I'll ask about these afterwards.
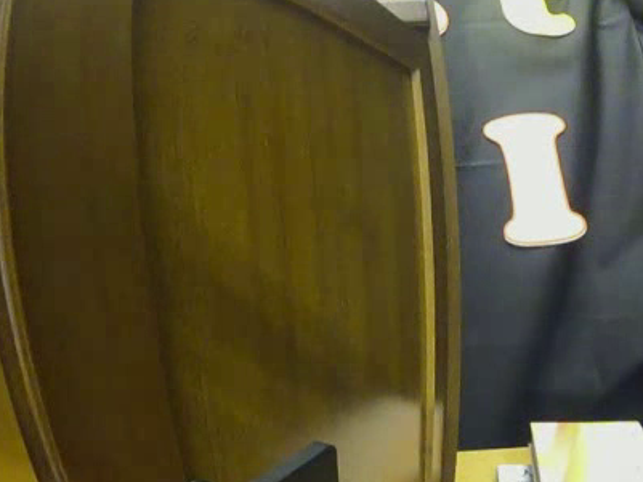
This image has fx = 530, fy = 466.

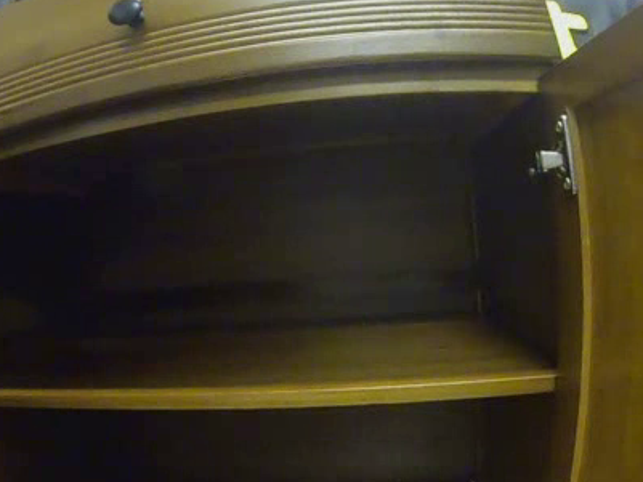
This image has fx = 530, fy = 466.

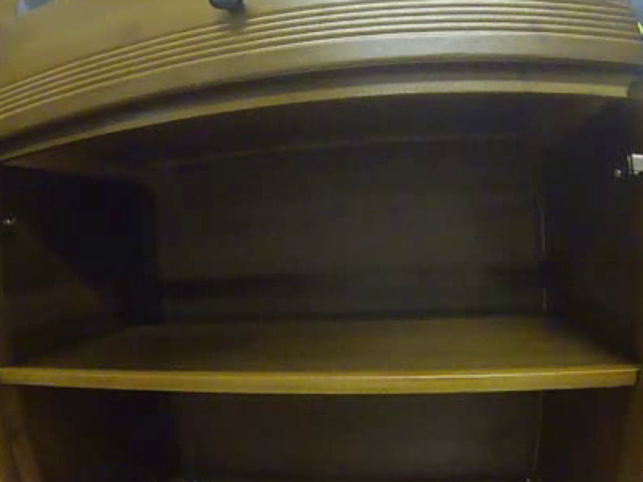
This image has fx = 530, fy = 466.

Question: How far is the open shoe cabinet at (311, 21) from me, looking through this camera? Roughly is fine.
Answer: Approx. 33 cm.

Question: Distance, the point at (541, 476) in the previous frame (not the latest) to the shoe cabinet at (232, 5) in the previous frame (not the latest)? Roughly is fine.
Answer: Approx. 46 cm.

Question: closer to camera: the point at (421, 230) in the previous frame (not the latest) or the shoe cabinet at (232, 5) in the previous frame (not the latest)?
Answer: The shoe cabinet at (232, 5) in the previous frame (not the latest).

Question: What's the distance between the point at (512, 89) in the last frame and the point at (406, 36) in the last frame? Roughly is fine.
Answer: Approx. 8 cm.

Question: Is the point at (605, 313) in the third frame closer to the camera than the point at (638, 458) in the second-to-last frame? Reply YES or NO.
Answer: NO.

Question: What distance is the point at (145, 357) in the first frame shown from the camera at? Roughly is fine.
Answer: Approx. 14 cm.

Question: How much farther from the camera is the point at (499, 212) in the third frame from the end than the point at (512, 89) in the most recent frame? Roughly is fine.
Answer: 74 cm.

